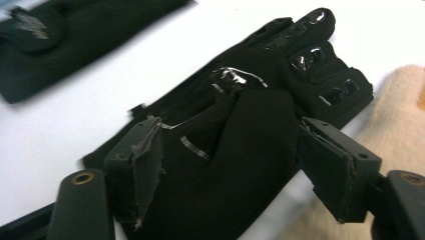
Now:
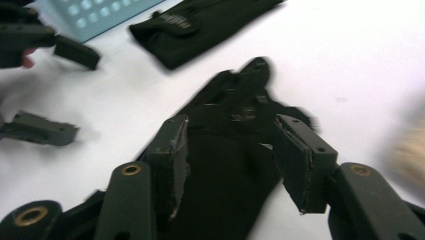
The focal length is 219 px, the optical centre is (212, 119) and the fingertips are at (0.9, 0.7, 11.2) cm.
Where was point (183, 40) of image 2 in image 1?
[39, 58]
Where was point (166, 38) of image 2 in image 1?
[15, 55]
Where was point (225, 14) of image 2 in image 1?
[111, 16]
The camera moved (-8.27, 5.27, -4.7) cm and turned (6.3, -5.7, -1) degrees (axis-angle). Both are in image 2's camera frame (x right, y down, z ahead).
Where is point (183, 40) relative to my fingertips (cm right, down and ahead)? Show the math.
Match in image 1: (39, 58)
Lens distortion: small
Corrected for the turn = (39, 58) rotated by (-6.3, 5.7, 1) degrees = (76, 84)
Parallax in x = 76 - 183 = -107 px
Pixels from centre = 76 - 212 = -136 px
Depth = (focal length * move right - pixels from centre * move ahead) / parallax = (219 * (-8.27) - (-136) * (-4.7)) / (-107) = (-1811.13 - 639.2) / (-107) = -2450.33 / (-107) = 22.9 cm
Right of the camera = (x - centre x) * depth / focal length = (183 - 212) * 22.9 / 219 = -3.0 cm
Down from the camera = (y - centre y) * depth / focal length = (40 - 119) * 22.9 / 219 = -8.3 cm
Offset = (right, down, depth) - fingertips = (-3.0, -8.3, 22.9) - (0.9, 0.7, 11.2) = (-3.9, -9.0, 11.7) cm
Is that point where the fingertips would close? no
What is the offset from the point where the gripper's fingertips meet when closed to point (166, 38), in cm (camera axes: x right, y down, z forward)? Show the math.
Match in image 1: (15, 55)
Lens distortion: small
Corrected for the turn = (15, 55) rotated by (-6.3, 5.7, 1) degrees = (56, 81)
Parallax in x = 56 - 166 = -110 px
Pixels from centre = 56 - 212 = -156 px
Depth = (focal length * move right - pixels from centre * move ahead) / parallax = (219 * (-8.27) - (-156) * (-4.7)) / (-110) = (-1811.13 - 733.2) / (-110) = -2544.33 / (-110) = 23.1 cm
Right of the camera: about -4.8 cm
Down from the camera: about -8.7 cm
Offset = (right, down, depth) - fingertips = (-4.8, -8.7, 23.1) - (0.9, 0.7, 11.2) = (-5.7, -9.4, 11.9) cm
Is that point where the fingertips would close? no
